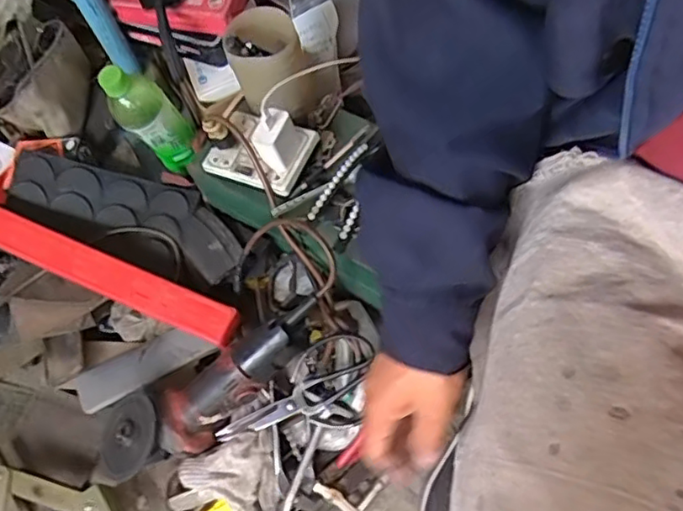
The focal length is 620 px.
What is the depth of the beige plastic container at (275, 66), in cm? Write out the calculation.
Opposite edges: (249, 8), (297, 121)
Actual span ≈ 13.8 cm
Apparent span = √((297 - 249)² + (121 - 8)²) = 123 px
Depth = focal length · actual span / apparent span = 620 · 13.8 / 123 = 69.6 cm
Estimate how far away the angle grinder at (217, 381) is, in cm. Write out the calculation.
Opposite edges: (103, 472), (318, 291)
Actual span ≈ 31.4 cm
Apparent span = √((318 - 103)² + (472 - 291)²) = 281 px
Depth = focal length · actual span / apparent span = 620 · 31.4 / 281 = 69.3 cm
